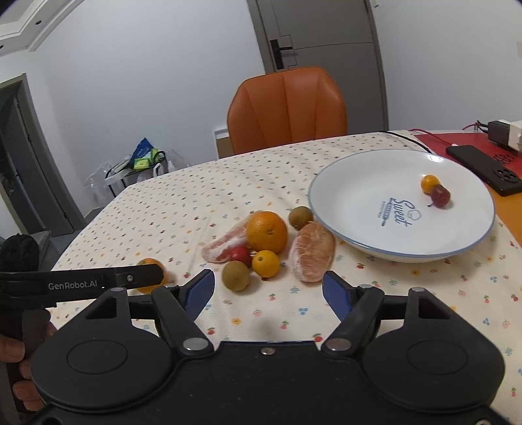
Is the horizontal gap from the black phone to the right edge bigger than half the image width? No.
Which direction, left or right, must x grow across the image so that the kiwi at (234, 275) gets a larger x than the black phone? Left.
